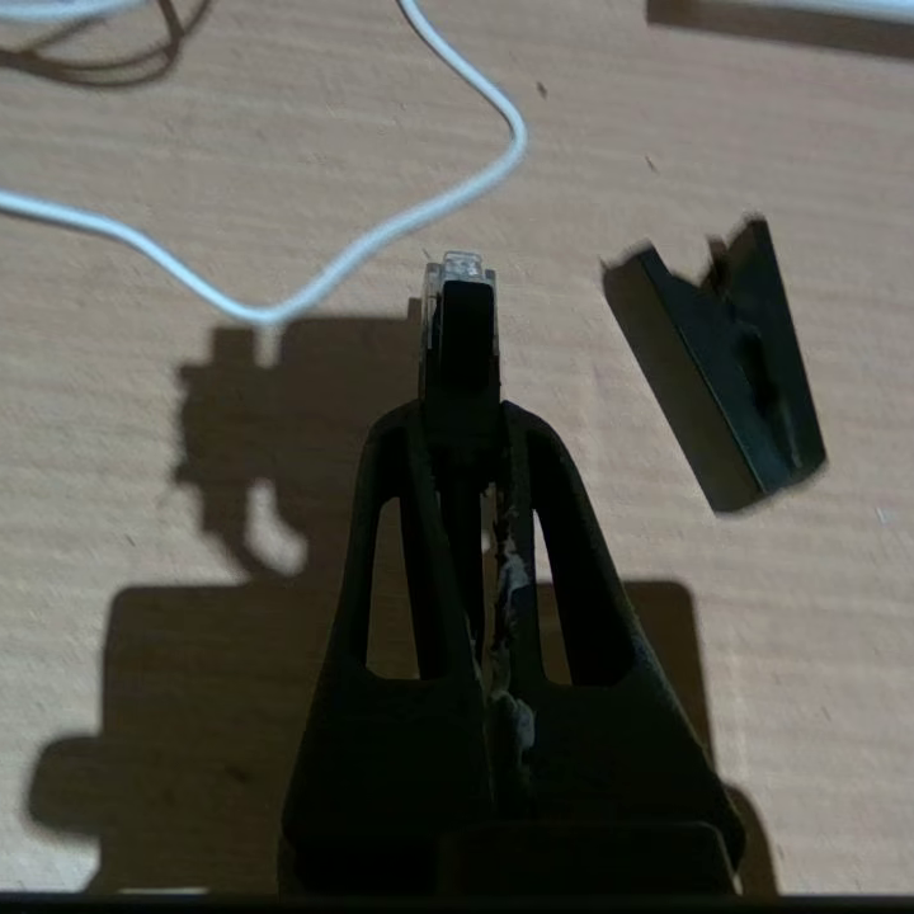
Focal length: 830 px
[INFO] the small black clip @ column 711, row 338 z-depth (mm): 157
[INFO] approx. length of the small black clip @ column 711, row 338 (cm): 4.3
